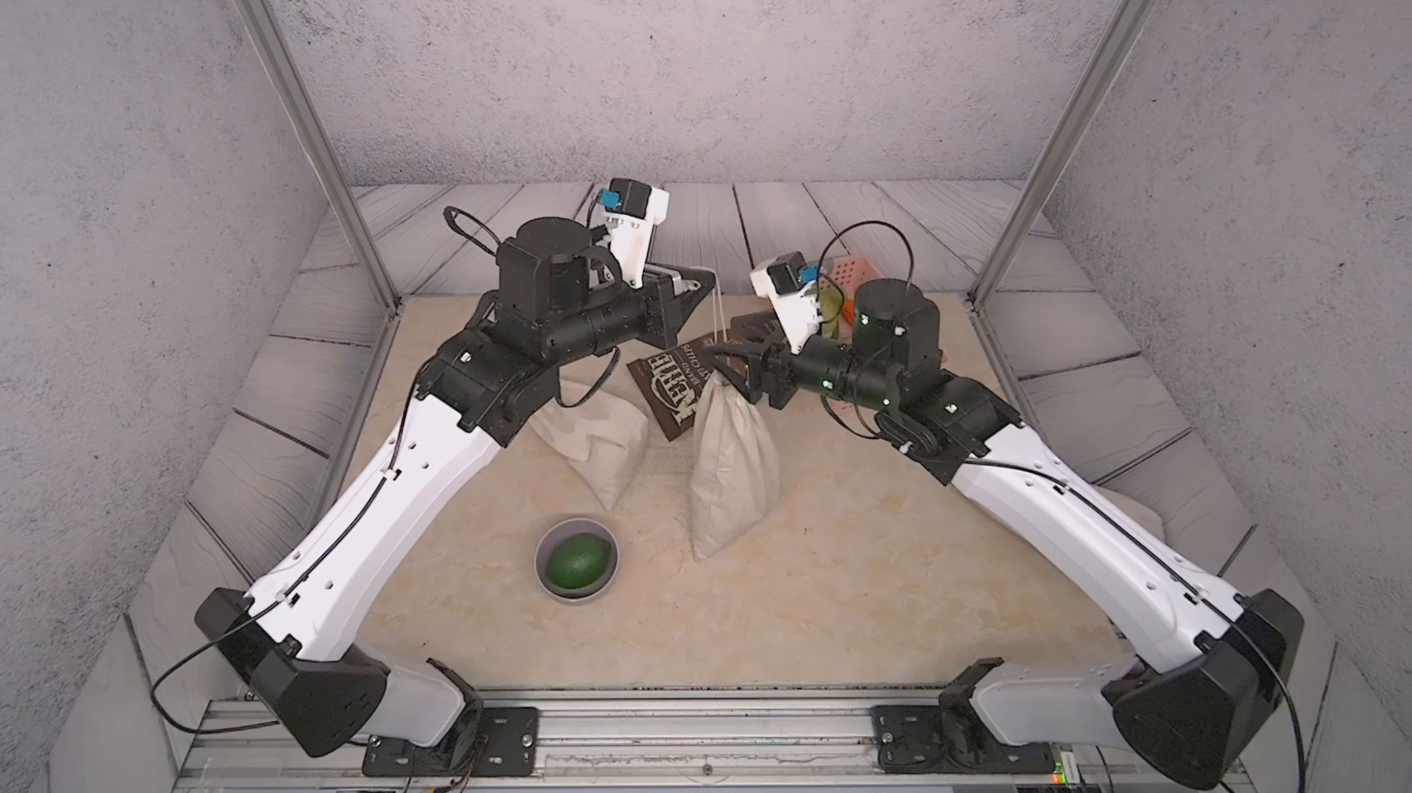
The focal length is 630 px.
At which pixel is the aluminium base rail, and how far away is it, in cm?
(727, 736), 75.8 cm
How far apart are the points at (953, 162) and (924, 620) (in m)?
0.72
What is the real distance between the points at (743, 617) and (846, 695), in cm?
15.7
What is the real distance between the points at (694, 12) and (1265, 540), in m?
0.94
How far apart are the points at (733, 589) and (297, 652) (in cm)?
60.5
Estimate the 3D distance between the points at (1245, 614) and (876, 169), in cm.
80.4
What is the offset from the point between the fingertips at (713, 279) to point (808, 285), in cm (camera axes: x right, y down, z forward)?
8.5, 1.0, -3.4
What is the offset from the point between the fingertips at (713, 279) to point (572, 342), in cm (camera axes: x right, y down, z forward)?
-12.8, 6.3, -10.6
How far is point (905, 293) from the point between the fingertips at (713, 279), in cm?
17.9
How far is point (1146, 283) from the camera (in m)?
0.86
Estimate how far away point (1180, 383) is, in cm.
81.1
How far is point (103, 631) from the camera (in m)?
0.62
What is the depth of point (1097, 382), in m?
0.95
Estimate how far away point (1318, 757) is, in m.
0.65
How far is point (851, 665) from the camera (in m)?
0.81
